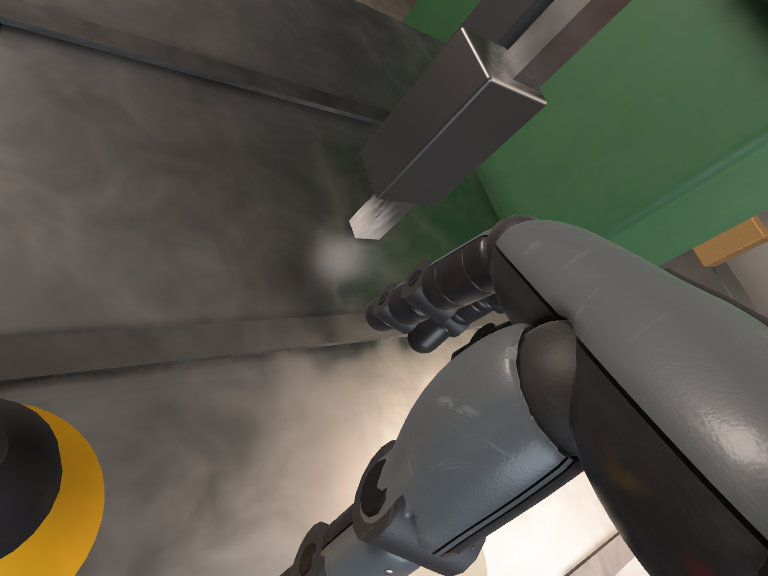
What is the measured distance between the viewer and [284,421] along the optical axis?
33.9cm

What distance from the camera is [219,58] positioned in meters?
0.485

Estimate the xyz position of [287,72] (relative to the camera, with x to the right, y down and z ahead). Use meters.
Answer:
(-0.109, -0.243, 0.542)

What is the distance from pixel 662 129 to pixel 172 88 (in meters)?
0.492

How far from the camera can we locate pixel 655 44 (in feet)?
1.689

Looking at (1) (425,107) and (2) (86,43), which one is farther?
(2) (86,43)

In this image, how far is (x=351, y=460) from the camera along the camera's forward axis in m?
0.355

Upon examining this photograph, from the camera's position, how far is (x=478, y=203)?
0.656m

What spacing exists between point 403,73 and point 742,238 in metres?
1.963

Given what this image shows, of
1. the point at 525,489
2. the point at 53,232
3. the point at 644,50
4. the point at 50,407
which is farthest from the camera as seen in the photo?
the point at 644,50

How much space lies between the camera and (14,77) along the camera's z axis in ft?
1.129

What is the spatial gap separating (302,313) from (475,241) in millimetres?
268

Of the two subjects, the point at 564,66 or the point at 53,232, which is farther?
the point at 564,66

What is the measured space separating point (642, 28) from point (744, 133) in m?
0.163

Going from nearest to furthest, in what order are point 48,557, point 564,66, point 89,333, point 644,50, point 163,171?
1. point 48,557
2. point 89,333
3. point 163,171
4. point 644,50
5. point 564,66

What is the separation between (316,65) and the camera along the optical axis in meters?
0.584

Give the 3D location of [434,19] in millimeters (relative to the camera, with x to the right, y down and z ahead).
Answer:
(282, -1500, 2682)

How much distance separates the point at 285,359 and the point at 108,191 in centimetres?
17.5

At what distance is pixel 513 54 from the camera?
12.79 inches

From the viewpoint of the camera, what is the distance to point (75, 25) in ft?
1.274

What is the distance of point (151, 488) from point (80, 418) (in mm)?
56

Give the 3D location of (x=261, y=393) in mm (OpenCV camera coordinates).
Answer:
(-87, 75, 339)
